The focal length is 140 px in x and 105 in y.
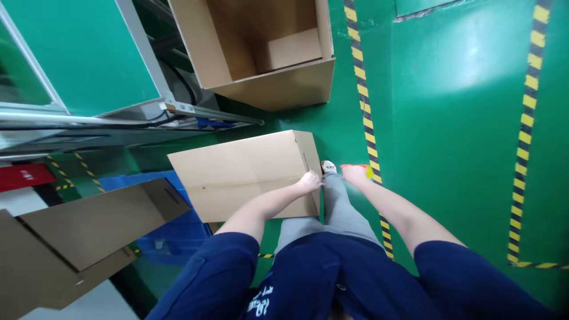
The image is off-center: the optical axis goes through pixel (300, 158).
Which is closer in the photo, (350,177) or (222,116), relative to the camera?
(350,177)

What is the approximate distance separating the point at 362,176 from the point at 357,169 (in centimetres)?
5.1

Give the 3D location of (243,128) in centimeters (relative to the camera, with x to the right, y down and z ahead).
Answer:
(-48.2, -33.9, 120.8)

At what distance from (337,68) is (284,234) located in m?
1.25

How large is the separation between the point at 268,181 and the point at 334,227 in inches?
13.15

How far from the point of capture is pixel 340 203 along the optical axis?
2.108 feet

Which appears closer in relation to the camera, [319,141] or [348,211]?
[348,211]

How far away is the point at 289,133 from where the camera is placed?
500 millimetres

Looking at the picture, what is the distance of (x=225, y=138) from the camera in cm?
132.8

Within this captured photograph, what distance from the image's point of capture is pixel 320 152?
3.719 feet

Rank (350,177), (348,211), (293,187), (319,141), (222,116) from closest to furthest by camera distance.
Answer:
(293,187) → (350,177) → (348,211) → (222,116) → (319,141)

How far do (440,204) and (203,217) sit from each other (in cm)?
150.5

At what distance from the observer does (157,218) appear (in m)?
1.16

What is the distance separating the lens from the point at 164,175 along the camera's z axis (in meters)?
1.44

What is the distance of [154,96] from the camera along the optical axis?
0.42m

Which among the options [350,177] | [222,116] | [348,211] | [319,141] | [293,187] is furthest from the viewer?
[319,141]

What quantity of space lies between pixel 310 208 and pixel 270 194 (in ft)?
1.04

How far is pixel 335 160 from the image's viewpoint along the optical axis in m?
1.15

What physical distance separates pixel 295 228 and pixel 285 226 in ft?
0.25

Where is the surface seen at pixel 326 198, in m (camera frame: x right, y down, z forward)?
(0.137, 0.274, 0.737)

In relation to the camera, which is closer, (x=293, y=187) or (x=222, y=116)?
(x=293, y=187)

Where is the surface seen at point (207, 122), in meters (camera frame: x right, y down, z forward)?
(-0.487, -0.251, 0.742)

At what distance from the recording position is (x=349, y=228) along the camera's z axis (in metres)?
0.50
